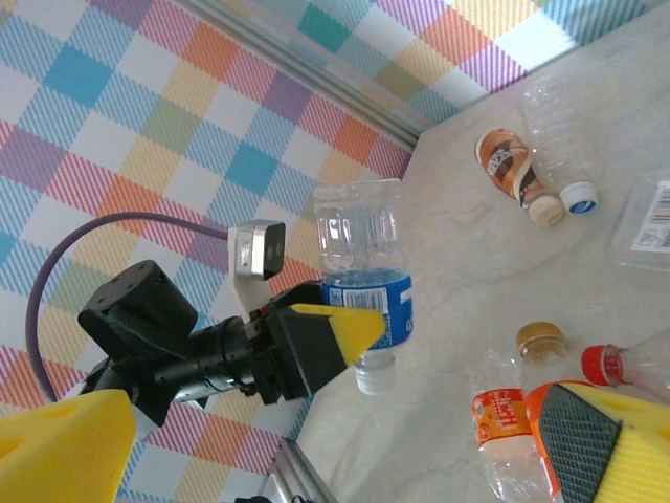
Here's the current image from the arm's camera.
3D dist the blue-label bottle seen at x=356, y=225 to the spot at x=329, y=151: 654 millimeters
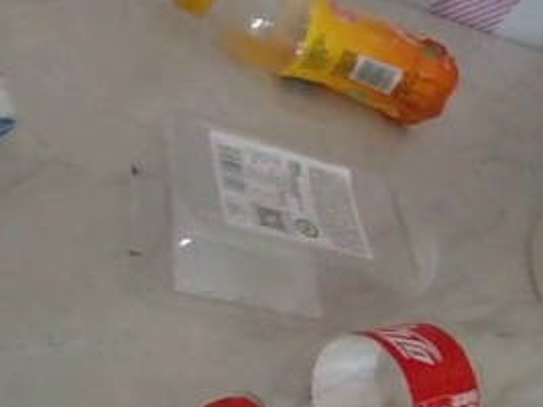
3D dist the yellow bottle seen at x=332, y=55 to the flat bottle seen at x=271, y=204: 176 millimeters
